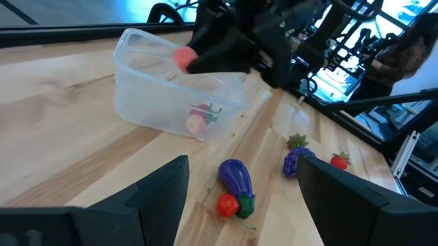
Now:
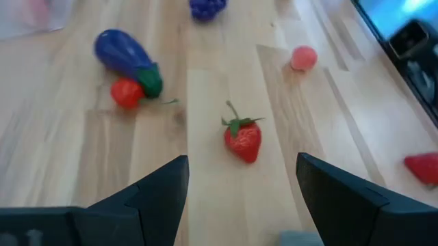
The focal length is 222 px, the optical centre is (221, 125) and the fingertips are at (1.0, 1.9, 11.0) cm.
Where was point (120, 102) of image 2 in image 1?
[221, 209]
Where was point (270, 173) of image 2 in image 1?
out of view
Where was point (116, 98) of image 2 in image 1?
[220, 205]
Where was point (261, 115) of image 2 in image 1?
out of view
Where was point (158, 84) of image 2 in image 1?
[250, 210]
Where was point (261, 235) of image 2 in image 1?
out of view
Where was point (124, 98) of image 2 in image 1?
[225, 208]
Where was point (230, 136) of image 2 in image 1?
out of view
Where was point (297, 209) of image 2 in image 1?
out of view
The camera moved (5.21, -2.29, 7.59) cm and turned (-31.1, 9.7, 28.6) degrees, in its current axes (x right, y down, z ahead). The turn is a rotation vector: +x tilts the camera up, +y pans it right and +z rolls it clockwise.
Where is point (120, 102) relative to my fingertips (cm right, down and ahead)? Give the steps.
In image 1: (221, 209)
Lens distortion: small
With the camera's turn undone = (221, 209) rotated by (31.1, -9.7, -28.6) degrees = (194, 89)
Shift in x = 194 - 120 = 74 px
Pixels from centre = 194 - 221 = -27 px
Depth = (focal length · move right - pixels from centre · move ahead) / shift = (222 · 5.21 - (-27) · 7.59) / 74 = (1156.62 - (-204.93)) / 74 = 1361.55 / 74 = 18.4 cm
Right of the camera = (x - centre x) · depth / focal length = (120 - 221) · 18.4 / 222 = -8.4 cm
Down from the camera = (y - centre y) · depth / focal length = (102 - 125) · 18.4 / 222 = -1.9 cm
From the fingertips = (right, down, depth) - fingertips = (-8.4, -1.9, 18.4) - (1.0, 1.9, 11.0) = (-9.4, -3.8, 7.4) cm
Would closing now pinch that exact spot? no
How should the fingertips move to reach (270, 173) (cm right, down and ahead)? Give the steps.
In image 1: out of view, so can't triangulate
Depth by eye ≈ 19.5 cm
Right of the camera = (x - centre x) · depth / focal length = (270 - 221) · 19.5 / 222 = 4.3 cm
Down from the camera = (y - centre y) · depth / focal length = (173 - 125) · 19.5 / 222 = 4.2 cm
From the fingertips = (right, down, depth) - fingertips = (4.3, 4.2, 19.5) - (1.0, 1.9, 11.0) = (3.3, 2.3, 8.5) cm
Would closing now pinch that exact spot? no
